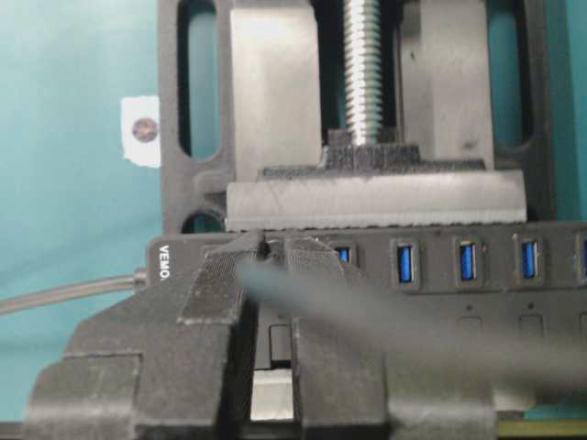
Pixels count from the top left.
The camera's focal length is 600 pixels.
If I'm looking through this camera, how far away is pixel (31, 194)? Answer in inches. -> 9.9 in
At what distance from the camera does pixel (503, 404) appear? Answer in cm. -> 19.3 cm
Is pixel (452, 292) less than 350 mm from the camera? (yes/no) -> Yes
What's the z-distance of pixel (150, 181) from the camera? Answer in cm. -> 25.1 cm
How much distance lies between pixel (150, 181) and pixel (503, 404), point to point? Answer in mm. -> 160 mm
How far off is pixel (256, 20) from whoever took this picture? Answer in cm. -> 22.6 cm
